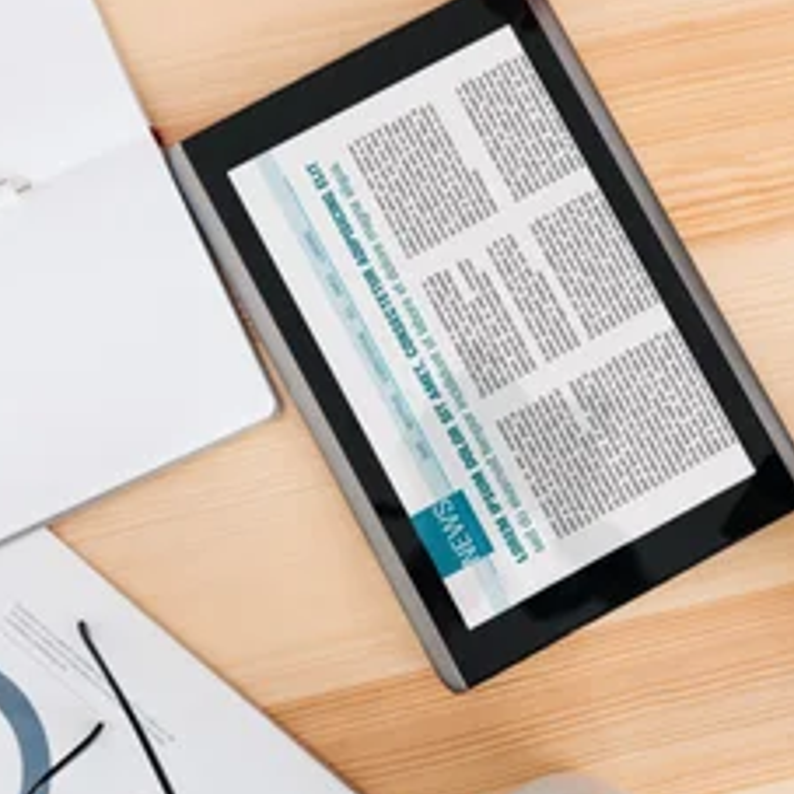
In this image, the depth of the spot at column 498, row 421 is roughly 78.7cm.
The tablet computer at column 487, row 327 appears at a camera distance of 78.9cm.
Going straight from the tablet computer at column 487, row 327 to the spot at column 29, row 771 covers 24.3cm.
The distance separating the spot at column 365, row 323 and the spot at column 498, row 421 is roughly 6.4cm.
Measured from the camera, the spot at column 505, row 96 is 80.1cm away.
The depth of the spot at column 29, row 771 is 77.8cm.
